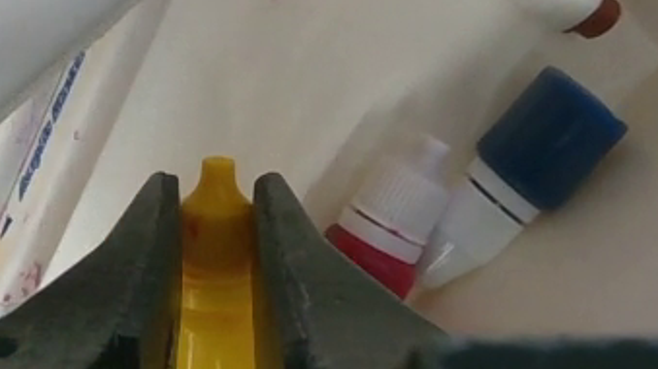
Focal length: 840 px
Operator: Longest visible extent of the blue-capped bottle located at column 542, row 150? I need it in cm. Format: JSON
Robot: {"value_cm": 5.0}
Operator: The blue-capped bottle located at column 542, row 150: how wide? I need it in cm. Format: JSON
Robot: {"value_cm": 1.6}
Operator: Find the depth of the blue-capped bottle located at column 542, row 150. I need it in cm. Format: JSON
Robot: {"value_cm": 16.4}
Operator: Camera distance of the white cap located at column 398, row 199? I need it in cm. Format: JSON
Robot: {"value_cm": 16.6}
